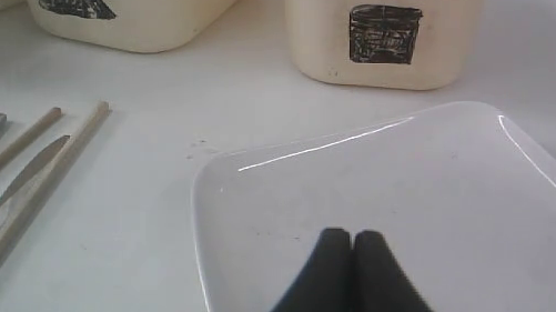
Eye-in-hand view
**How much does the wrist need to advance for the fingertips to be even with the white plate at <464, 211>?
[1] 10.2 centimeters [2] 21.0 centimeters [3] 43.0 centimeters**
2

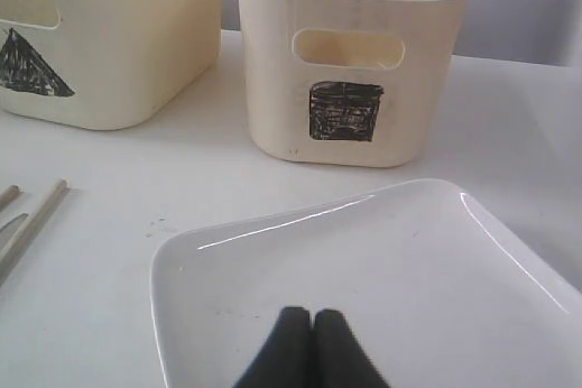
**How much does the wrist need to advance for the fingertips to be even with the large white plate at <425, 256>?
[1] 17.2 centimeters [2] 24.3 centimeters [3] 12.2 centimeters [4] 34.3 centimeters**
2

